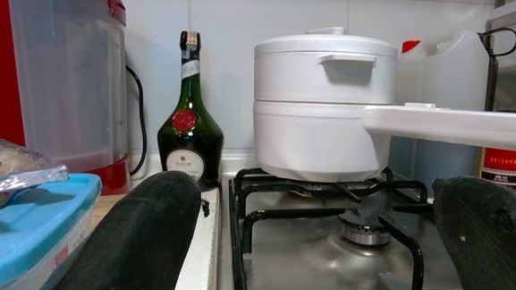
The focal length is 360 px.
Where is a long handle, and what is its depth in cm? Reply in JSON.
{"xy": [418, 121], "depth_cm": 38.0}
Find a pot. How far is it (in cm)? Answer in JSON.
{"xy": [326, 138], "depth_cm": 41.8}
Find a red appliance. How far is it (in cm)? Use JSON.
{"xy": [63, 21], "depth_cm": 40.4}
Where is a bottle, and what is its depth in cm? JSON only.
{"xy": [190, 138], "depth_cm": 52.2}
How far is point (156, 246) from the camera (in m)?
0.070
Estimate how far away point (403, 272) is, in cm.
28.5
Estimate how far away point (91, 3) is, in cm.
42.9
